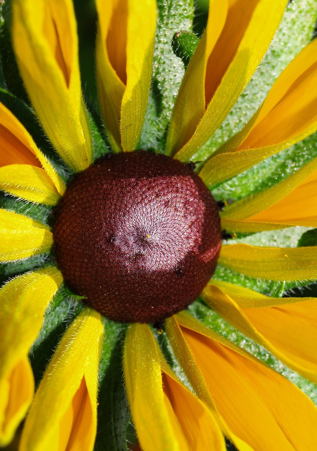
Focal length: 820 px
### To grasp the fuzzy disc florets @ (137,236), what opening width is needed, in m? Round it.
0.02

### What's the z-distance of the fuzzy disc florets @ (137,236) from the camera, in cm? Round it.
9

